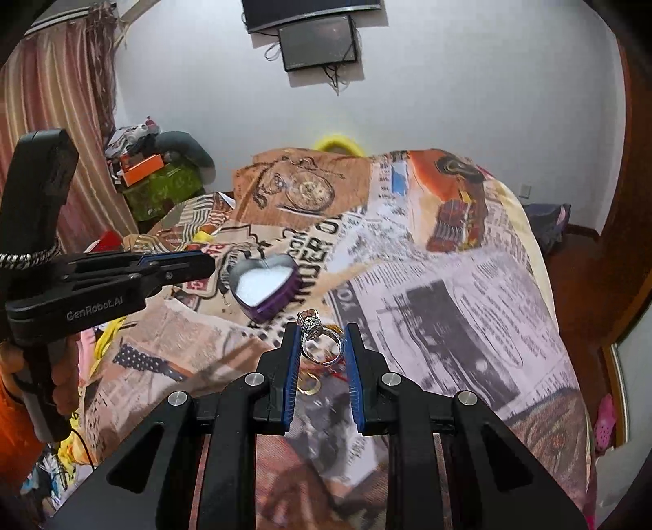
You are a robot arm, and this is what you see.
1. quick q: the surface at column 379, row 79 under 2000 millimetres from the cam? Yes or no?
yes
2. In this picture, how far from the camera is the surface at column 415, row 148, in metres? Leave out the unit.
1.227
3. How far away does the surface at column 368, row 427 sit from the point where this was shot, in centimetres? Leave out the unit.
6.5
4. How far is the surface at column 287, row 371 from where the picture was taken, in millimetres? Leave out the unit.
84
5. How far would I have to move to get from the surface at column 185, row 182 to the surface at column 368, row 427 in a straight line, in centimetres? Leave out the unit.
186.0
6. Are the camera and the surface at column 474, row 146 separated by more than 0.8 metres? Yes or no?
yes
